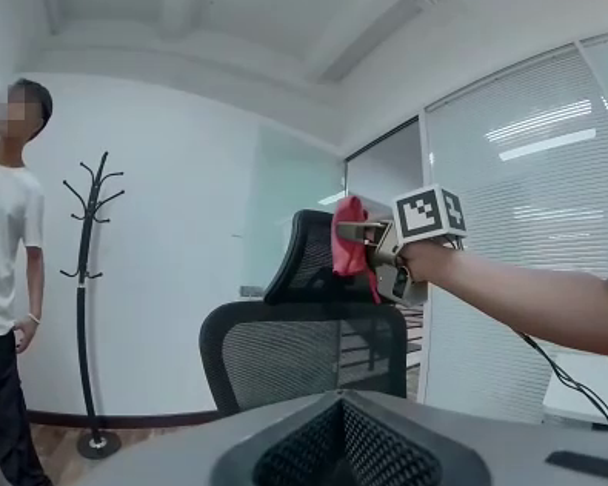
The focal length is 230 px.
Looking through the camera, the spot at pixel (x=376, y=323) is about 21.9 in away.
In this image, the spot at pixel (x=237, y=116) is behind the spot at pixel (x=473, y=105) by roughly 28.5 in.
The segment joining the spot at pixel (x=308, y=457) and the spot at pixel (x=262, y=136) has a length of 83.7 in.
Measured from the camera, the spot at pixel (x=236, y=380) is 14.1 in away.
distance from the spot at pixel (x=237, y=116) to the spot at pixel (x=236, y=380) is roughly 80.0 in
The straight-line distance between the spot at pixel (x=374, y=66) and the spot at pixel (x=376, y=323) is 100.1 in.
